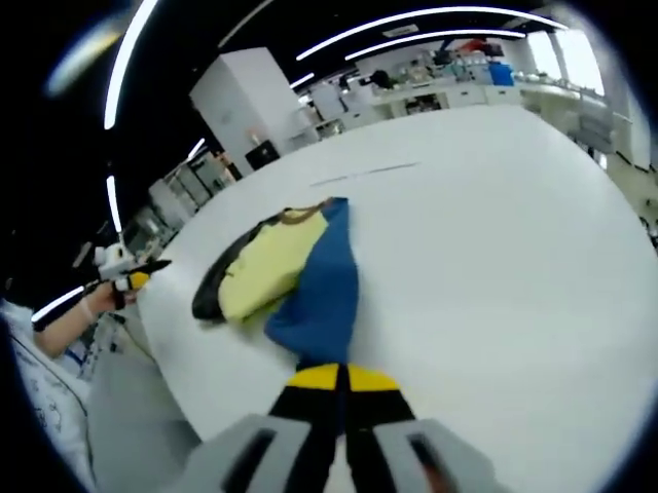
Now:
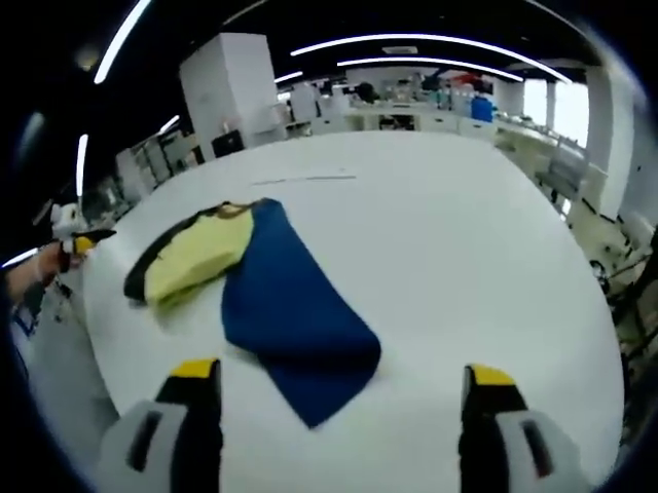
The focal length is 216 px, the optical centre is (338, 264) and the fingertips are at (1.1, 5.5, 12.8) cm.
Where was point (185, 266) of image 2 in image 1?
[263, 277]
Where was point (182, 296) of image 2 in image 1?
[265, 308]
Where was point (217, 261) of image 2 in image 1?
[297, 266]
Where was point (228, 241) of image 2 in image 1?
[303, 245]
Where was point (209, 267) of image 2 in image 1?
[290, 274]
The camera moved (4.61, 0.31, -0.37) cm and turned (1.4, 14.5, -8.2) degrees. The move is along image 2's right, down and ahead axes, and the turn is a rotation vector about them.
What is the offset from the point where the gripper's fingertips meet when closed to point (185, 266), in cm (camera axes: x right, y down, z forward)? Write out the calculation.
Same point in image 1: (263, 277)
Lens distortion: too large to triangulate
Depth by eye: about 23.7 cm
Right of the camera: about -20.5 cm
Down from the camera: about 0.3 cm
Offset = (right, down, depth) - fingertips = (-20.5, 0.3, 23.7) - (1.1, 5.5, 12.8) = (-21.6, -5.2, 10.9) cm
Between the fingers? no
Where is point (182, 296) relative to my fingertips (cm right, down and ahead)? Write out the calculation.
Same point in image 1: (265, 308)
Lens distortion: too large to triangulate
Depth by eye: about 23.5 cm
Right of the camera: about -21.2 cm
Down from the camera: about 4.4 cm
Offset = (right, down, depth) - fingertips = (-21.2, 4.4, 23.5) - (1.1, 5.5, 12.8) = (-22.3, -1.1, 10.7) cm
Between the fingers? no
